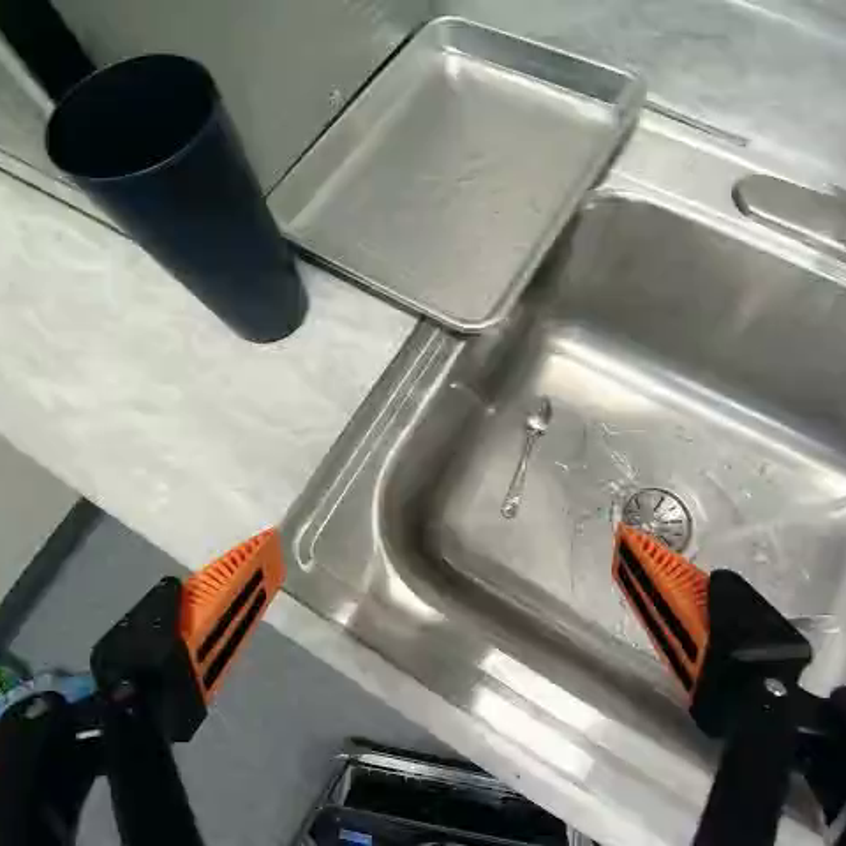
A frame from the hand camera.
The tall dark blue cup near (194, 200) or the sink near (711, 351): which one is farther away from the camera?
The sink.
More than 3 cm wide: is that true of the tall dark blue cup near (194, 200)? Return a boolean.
True
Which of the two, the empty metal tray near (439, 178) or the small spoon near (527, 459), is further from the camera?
The small spoon.
